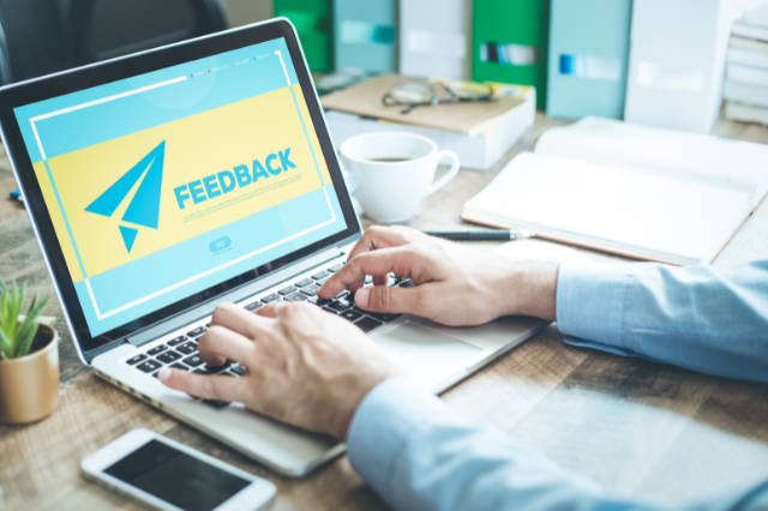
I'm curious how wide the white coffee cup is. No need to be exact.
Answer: 89 mm
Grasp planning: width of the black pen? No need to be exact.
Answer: 9 mm
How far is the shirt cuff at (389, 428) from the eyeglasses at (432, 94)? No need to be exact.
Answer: 586 mm
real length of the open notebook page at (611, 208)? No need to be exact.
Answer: 268 mm
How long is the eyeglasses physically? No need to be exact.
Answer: 130 mm
